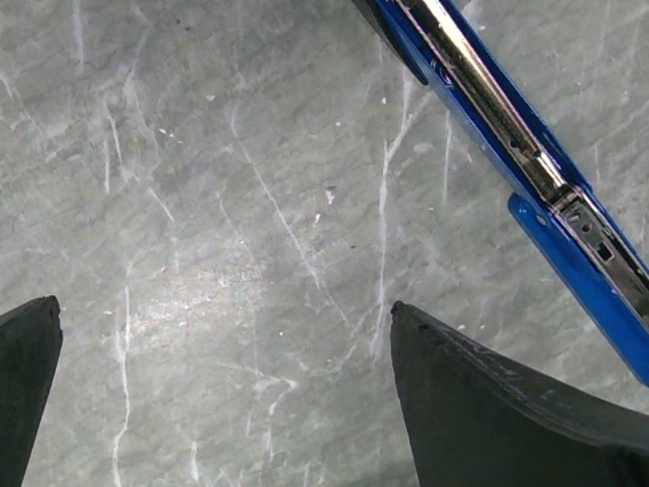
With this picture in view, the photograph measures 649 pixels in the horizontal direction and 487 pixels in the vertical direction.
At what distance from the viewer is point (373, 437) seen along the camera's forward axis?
1.080ft

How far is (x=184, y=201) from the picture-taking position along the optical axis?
26.9cm

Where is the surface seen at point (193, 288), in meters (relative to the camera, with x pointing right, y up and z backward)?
(-0.066, -0.022, -0.283)

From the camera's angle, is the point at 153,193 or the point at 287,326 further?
the point at 287,326

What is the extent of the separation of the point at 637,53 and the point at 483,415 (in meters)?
0.245

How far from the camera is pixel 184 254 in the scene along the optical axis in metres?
0.277

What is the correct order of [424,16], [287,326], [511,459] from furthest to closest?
[287,326], [424,16], [511,459]

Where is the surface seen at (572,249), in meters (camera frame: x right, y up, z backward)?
(0.114, -0.003, -0.286)

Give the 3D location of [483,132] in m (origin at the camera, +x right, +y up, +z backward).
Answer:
(0.067, 0.048, -0.258)

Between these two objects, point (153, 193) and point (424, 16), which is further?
point (153, 193)

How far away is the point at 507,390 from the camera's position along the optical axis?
0.305 ft

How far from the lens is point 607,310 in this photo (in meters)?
0.308

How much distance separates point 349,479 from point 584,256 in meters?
0.177

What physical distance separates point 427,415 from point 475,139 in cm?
18.5

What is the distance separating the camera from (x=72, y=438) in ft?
0.989

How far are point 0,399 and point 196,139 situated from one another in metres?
0.173

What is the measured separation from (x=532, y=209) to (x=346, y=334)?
4.28 inches

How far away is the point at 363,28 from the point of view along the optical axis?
0.257 meters

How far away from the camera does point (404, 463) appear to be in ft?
1.112

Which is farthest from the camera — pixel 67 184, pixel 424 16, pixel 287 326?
pixel 287 326

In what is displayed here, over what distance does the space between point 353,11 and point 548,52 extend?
91 millimetres

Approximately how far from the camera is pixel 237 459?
32.1cm

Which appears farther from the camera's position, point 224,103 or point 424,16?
point 224,103
